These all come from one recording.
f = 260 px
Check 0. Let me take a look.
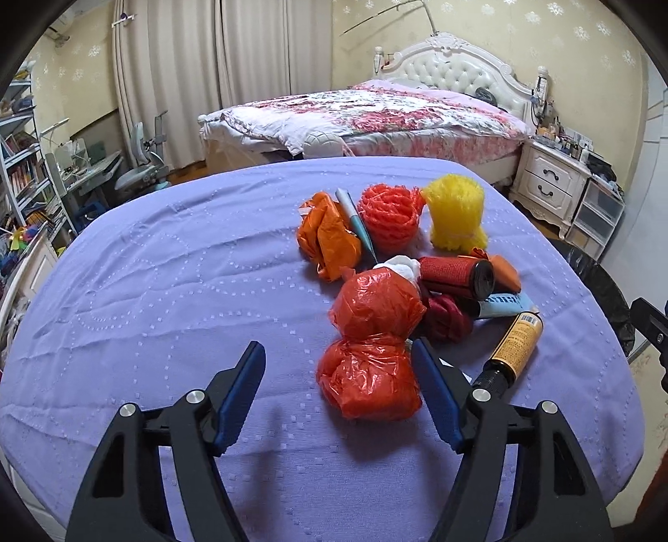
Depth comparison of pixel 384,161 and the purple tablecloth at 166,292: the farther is pixel 384,161.
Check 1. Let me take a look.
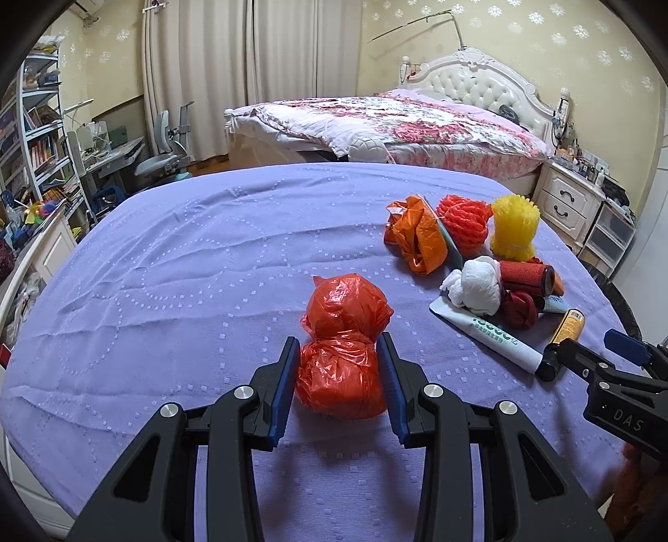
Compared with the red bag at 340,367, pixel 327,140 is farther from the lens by fifty centimetres.
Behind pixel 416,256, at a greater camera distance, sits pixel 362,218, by seven centimetres.
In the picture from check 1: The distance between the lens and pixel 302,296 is nineteen centimetres.
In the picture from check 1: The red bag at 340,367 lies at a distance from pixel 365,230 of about seventeen centimetres.
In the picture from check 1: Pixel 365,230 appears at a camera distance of twenty-five centimetres.
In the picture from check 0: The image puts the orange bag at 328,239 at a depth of seventeen centimetres.
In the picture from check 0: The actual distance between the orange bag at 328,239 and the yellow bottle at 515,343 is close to fourteen centimetres.
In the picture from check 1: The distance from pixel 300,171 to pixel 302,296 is twenty-six centimetres.
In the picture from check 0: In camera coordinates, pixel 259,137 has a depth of sixty-eight centimetres.
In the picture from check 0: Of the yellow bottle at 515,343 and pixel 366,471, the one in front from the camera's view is pixel 366,471.
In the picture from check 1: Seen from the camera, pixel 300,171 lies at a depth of thirty-seven centimetres.
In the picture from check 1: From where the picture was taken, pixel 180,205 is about thirty centimetres away.
